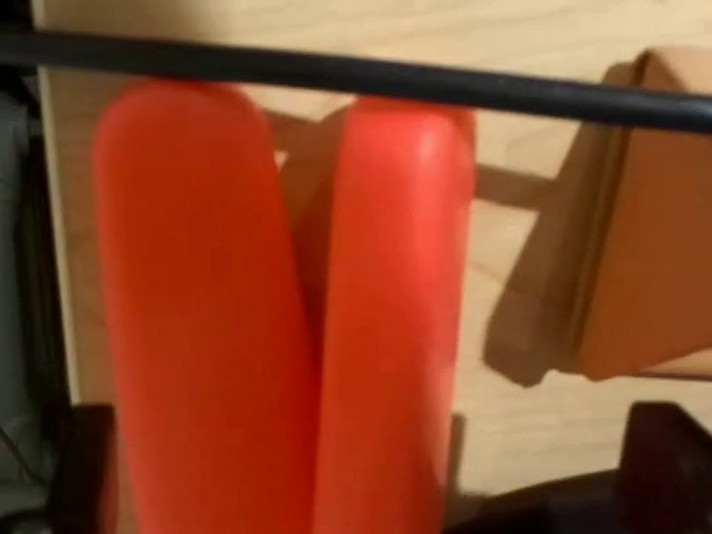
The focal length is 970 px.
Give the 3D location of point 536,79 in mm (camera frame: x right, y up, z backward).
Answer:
(28, 30, -167)

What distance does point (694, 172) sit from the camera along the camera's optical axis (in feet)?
0.575

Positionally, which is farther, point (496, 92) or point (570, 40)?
point (570, 40)

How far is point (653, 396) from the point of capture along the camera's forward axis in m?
0.230

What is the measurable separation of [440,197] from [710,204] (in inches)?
1.70

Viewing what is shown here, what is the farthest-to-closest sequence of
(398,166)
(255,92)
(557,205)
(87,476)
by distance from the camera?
(557,205) → (255,92) → (398,166) → (87,476)

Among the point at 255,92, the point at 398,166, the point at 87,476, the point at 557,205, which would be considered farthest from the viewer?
the point at 557,205

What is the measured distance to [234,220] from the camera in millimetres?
175

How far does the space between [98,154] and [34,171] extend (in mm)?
602

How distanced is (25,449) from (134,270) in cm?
68.0

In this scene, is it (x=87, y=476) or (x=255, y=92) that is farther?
(x=255, y=92)

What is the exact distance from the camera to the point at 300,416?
0.192 metres

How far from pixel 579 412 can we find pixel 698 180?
0.072 meters

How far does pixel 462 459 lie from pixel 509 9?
9.8 centimetres

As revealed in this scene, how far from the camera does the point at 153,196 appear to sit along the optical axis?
0.170m

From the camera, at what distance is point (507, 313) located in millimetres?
217

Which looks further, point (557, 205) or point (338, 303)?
point (557, 205)

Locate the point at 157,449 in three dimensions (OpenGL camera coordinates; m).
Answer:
(-0.040, -0.037, -0.189)

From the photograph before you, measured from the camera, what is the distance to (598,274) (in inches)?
8.22

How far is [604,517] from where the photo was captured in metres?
0.225

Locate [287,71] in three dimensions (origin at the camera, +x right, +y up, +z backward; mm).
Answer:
(-12, 33, -166)

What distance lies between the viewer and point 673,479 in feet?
0.504
